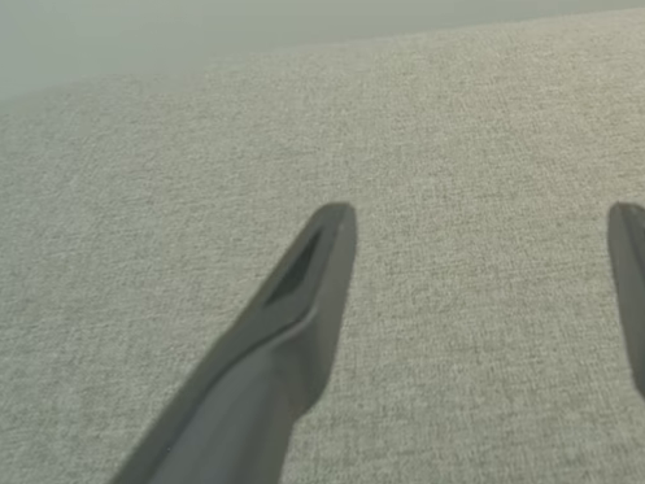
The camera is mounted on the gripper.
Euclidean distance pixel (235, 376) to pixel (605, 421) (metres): 0.117
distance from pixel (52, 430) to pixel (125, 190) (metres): 0.116
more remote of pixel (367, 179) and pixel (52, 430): pixel (367, 179)
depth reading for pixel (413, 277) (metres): 0.206
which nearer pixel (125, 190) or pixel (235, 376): pixel (235, 376)
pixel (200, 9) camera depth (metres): 0.667
